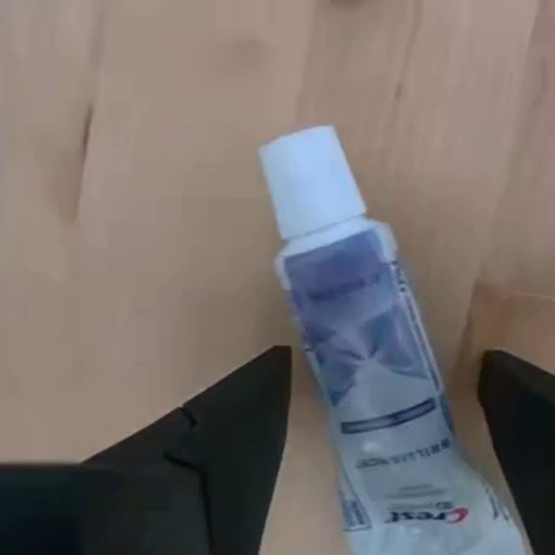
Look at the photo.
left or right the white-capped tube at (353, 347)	left
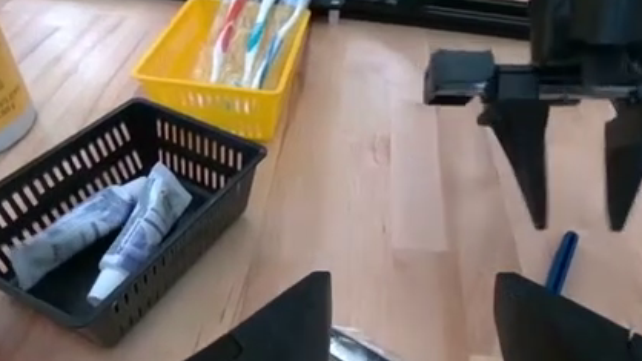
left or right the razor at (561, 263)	right
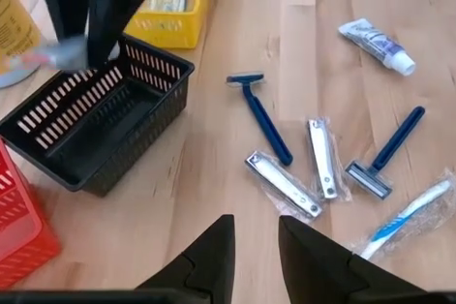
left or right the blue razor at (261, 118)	right
